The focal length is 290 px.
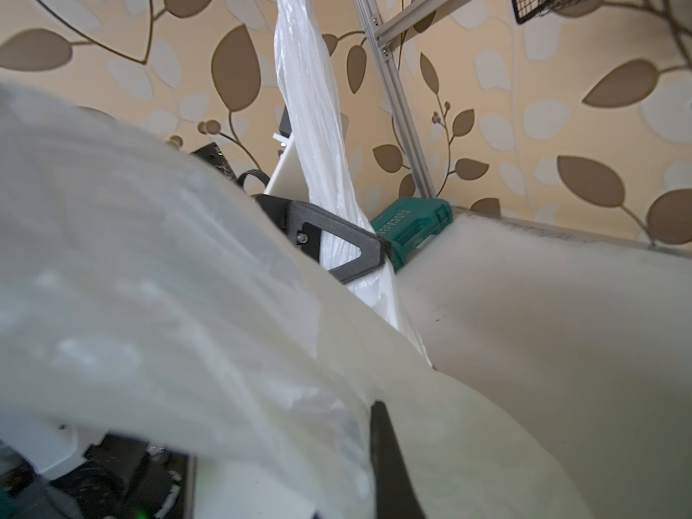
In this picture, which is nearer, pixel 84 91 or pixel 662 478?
pixel 662 478

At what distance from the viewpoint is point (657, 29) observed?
0.958 feet

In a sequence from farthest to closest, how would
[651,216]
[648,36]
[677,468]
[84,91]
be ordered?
[84,91] → [651,216] → [648,36] → [677,468]

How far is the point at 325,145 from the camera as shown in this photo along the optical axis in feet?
0.601

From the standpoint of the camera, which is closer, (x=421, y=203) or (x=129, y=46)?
(x=129, y=46)

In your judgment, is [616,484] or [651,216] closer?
[616,484]

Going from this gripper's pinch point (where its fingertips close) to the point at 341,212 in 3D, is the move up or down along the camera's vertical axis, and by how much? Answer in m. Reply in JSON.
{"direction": "up", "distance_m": 0.078}

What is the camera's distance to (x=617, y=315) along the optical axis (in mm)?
336

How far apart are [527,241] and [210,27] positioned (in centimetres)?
71.4

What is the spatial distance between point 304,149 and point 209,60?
55.6cm

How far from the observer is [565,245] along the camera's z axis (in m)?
0.460

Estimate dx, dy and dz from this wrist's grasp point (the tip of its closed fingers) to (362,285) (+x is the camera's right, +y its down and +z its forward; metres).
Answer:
(0.004, -0.034, 0.089)

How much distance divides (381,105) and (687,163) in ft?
1.938

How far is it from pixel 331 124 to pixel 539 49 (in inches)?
16.37

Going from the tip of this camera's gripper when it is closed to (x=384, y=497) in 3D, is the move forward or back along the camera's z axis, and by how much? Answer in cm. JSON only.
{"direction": "back", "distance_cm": 3.4}

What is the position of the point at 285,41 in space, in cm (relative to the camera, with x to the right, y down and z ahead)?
(-3.6, -12.3, 17.7)

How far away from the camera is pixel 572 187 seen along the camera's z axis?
1.494ft

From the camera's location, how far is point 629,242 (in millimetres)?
410

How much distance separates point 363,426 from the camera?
8.4 cm

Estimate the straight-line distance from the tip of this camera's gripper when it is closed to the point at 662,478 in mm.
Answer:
305

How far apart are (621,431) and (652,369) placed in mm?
76

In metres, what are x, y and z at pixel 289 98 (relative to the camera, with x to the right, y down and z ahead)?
(-0.035, -0.096, 0.187)

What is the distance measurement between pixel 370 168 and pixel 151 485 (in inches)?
27.82

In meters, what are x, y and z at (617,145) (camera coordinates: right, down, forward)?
(0.376, -0.146, 0.375)

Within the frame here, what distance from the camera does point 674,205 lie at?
1.172 feet

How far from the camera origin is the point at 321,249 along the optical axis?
0.682 feet

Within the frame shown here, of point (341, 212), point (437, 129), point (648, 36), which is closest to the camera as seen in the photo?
point (341, 212)
